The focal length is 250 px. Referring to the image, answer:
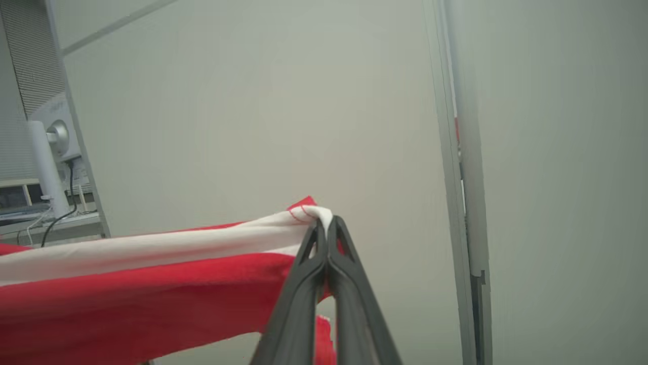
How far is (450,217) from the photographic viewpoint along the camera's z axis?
1.705 feet

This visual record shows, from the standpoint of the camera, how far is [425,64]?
442mm

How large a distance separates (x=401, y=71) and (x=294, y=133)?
0.778 ft

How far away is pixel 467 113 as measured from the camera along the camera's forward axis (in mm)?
467

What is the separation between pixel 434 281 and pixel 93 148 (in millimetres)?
900

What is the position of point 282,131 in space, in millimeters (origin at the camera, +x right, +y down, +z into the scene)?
(-87, -153, 534)

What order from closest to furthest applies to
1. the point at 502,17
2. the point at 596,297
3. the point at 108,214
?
the point at 502,17 → the point at 596,297 → the point at 108,214

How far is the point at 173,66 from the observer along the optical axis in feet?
1.794

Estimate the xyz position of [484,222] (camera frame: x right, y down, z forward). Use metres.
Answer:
(0.330, 0.040, 0.508)

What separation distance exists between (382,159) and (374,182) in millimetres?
50

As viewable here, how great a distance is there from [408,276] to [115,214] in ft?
2.514

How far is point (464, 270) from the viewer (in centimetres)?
53.5

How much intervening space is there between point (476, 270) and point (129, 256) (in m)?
0.600

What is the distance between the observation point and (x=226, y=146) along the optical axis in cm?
56.3

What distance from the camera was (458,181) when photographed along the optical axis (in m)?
0.501

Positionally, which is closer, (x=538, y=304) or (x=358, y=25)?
(x=358, y=25)

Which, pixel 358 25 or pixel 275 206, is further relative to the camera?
pixel 275 206

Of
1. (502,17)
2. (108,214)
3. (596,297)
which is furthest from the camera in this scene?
(108,214)

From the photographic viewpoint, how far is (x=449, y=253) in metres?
0.535

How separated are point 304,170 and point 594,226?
1.890ft

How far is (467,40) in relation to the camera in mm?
432

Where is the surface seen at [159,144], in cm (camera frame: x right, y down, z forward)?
(-39.0, -13.8, 58.8)
